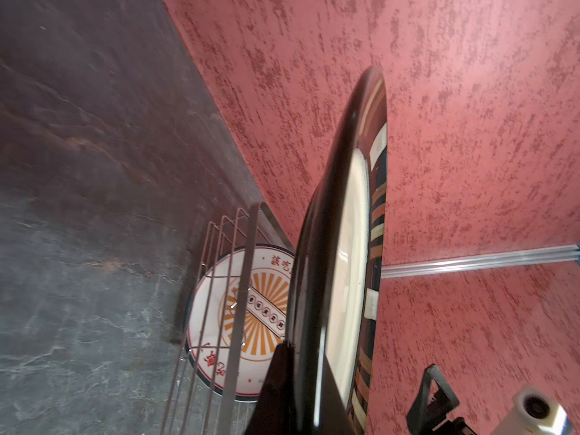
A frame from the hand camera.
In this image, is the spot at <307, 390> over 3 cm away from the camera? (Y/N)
Y
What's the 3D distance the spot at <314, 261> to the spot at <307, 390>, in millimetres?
31 mm
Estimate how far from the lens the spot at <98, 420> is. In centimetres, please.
22 cm
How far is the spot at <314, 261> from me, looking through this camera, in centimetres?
7 cm
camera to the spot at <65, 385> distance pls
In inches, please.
8 in
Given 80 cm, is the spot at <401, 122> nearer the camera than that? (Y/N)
Y
